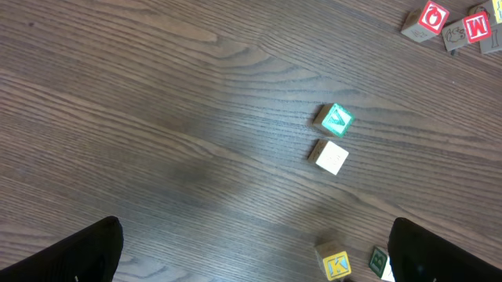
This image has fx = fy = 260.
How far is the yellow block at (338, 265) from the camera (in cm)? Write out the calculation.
Physical size ≈ 2.9 cm
Opposite edges: (325, 270), (348, 262)
Apparent size = √((348 − 325)² + (270 − 262)²) = 24 px
Depth = focal length × physical size ÷ apparent size = 260 × 2.9 ÷ 24 = 31.4 cm
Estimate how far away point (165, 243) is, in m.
0.31
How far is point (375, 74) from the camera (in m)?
0.32
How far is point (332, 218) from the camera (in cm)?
32.6
